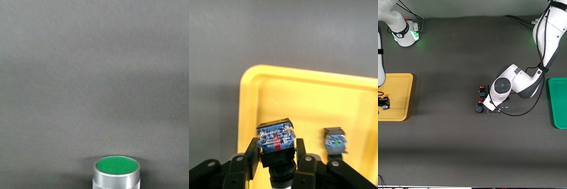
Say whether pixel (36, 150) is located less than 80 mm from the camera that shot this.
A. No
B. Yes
A
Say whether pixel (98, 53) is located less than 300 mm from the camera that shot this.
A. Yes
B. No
A
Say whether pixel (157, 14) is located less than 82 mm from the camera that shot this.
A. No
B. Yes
A
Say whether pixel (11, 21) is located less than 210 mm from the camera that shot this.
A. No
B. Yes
B
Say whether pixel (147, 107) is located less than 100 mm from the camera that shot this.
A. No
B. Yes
A
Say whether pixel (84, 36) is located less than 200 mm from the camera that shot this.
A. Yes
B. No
A
